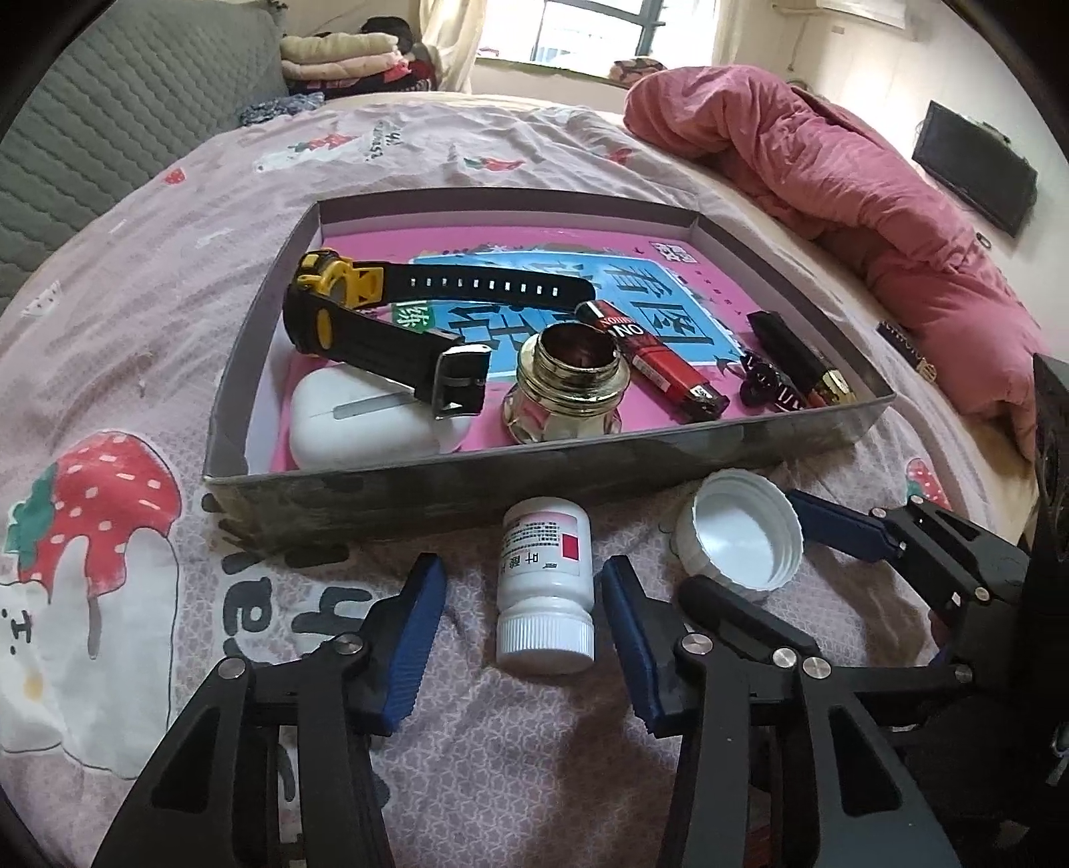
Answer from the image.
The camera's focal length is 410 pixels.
Operator: What distance separates the small white pill bottle from the camera? Round it.
Robot: 10 centimeters.
Operator: checking depth order, the pink-and-blue booklet or the shallow tray nearer the camera?
Robot: The shallow tray.
Operator: Is the small white pill bottle more than 1.1 centimeters wide, edge to edge?
Robot: Yes.
